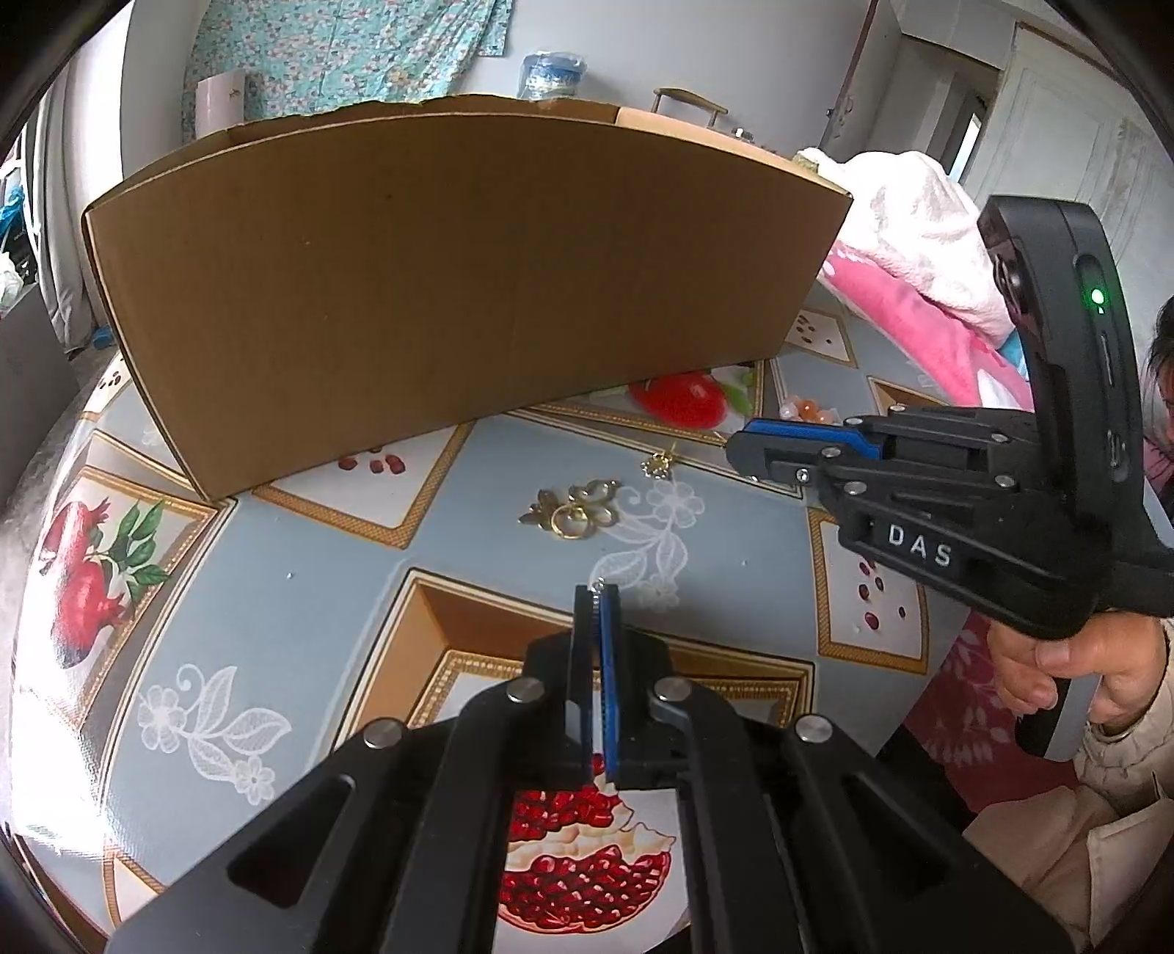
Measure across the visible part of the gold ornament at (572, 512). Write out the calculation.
Physical span ≈ 3.4 cm
Edge pixels: (519, 522), (616, 504)
Apparent span = √((616 − 519)² + (522 − 504)²) = 99 px
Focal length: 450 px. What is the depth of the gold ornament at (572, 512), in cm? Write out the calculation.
Depth = focal length × physical span / apparent span = 450 × 3.4 / 99 = 15.5 cm
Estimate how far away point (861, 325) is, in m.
0.30
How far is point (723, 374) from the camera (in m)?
0.22
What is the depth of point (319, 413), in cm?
12.5
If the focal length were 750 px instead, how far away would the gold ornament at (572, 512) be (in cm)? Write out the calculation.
Depth = focal length × physical span / apparent span = 750 × 3.4 / 99 = 25.8 cm
